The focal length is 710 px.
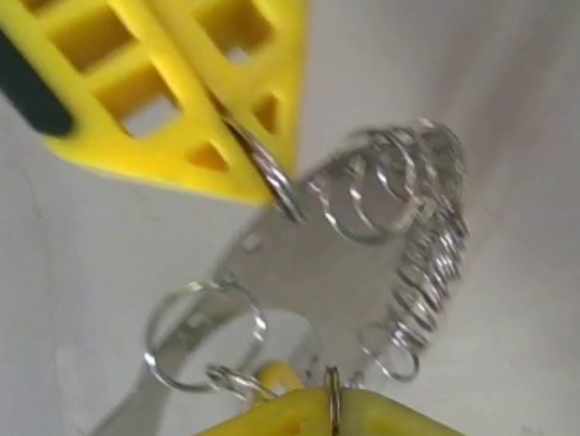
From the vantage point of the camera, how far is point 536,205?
300 millimetres

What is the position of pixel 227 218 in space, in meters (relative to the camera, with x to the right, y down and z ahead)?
(-0.028, 0.000, 0.323)

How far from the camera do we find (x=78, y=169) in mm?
348

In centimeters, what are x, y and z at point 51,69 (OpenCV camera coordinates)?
(-3.6, -2.2, 10.6)

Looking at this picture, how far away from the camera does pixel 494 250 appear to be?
295 mm

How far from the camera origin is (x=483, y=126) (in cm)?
32.1

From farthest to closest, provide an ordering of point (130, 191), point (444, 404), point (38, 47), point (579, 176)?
1. point (130, 191)
2. point (579, 176)
3. point (444, 404)
4. point (38, 47)

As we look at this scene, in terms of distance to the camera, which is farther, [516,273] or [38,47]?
[516,273]

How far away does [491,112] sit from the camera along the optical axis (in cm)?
32.3

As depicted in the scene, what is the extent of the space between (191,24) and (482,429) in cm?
21.1

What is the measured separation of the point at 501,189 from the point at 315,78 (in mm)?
107

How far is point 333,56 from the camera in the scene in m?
0.352

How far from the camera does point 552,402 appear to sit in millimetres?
266

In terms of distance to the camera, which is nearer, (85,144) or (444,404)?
(85,144)

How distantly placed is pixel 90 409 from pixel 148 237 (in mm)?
77

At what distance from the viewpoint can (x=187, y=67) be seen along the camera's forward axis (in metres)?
0.111

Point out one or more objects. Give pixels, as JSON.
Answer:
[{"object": "keyring", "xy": [404, 225]}]

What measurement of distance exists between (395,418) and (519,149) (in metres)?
0.253
